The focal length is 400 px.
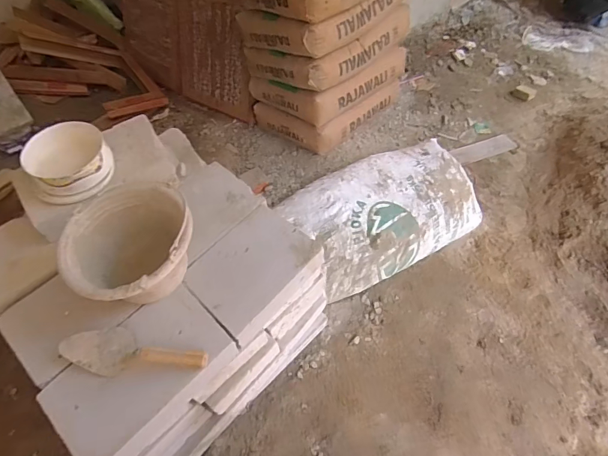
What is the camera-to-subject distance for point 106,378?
0.780 meters

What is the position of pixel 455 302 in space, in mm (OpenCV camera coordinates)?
(527, 258, 1380)

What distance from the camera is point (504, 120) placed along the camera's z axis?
6.758ft

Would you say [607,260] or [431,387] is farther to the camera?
[607,260]

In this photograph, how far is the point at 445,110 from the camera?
6.825 feet

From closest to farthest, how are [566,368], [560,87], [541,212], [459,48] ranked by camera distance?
[566,368] < [541,212] < [560,87] < [459,48]

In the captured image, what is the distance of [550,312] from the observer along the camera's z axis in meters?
1.334

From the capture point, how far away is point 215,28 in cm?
183.4

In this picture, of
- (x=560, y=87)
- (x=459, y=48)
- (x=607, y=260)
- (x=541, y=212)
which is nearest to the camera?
(x=607, y=260)

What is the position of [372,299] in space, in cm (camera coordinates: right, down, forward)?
(23.9, 24.8, 139.0)

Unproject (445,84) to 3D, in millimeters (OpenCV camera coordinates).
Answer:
(792, -800, 2223)

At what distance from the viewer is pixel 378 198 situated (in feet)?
4.750

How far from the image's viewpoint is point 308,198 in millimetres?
1469

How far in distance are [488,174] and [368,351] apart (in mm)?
993

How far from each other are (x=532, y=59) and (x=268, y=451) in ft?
8.469

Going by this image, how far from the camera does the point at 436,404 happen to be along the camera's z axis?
116.3 centimetres

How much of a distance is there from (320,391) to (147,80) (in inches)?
75.36

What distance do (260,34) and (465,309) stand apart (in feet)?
3.949

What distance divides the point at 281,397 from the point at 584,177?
136.6 cm

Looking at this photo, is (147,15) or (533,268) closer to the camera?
(533,268)

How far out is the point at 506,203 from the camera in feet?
5.330

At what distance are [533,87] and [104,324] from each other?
2348 millimetres

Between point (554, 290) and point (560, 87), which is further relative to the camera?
point (560, 87)
